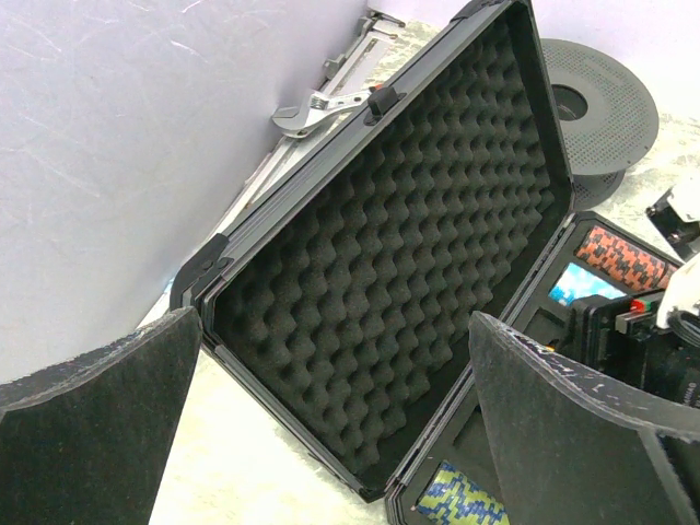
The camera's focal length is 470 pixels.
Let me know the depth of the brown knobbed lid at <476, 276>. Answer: I don't see any brown knobbed lid in this image.
Judge whether the raised lid at <404, 284> lies more than 0.2m away from the camera. Answer: yes
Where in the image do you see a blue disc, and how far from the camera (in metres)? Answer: This photo doesn't show any blue disc.
